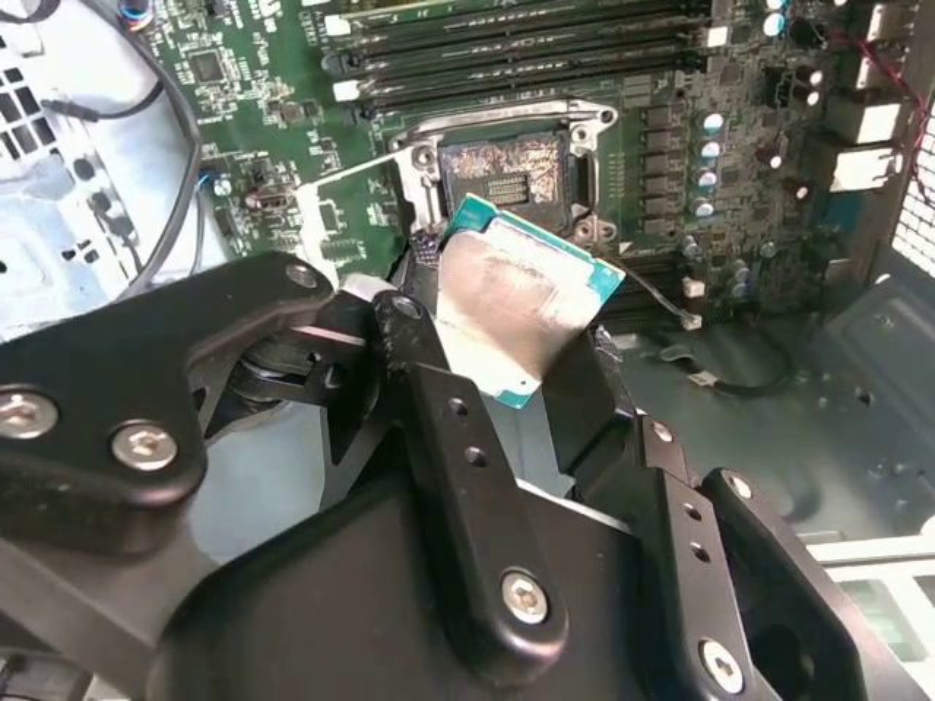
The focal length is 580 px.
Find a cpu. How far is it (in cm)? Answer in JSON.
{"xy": [514, 297], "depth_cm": 14.3}
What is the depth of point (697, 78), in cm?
24.7
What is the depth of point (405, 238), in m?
0.290
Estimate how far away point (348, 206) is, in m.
0.281
